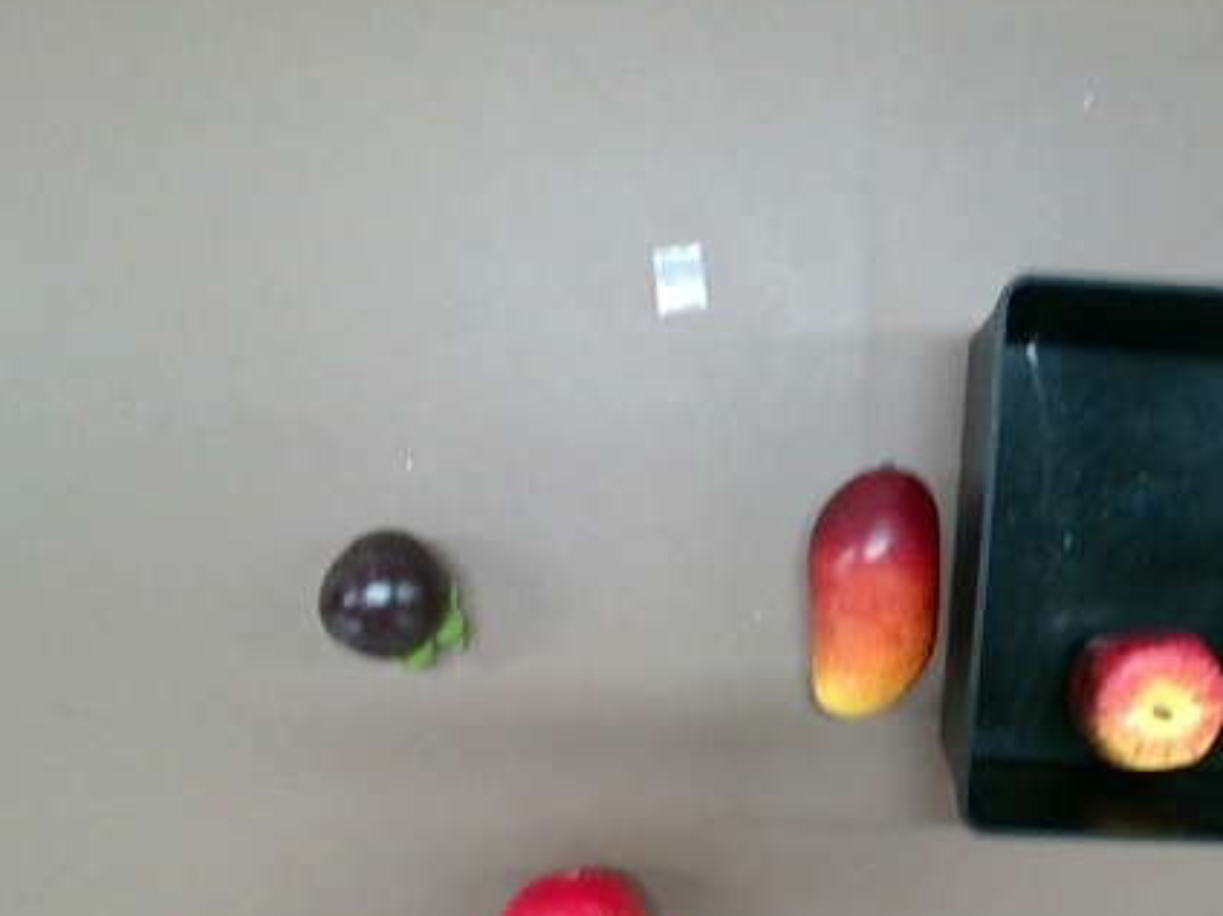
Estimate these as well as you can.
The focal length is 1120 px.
Lengthwise, the fruit near x=874, y=544 comes in at around 0.117 meters.
The true width of the fruit near x=874, y=544 is 0.059 meters.
The actual distance between the box near x=1126, y=501 and the apple near x=1146, y=689 is close to 0.105 meters.
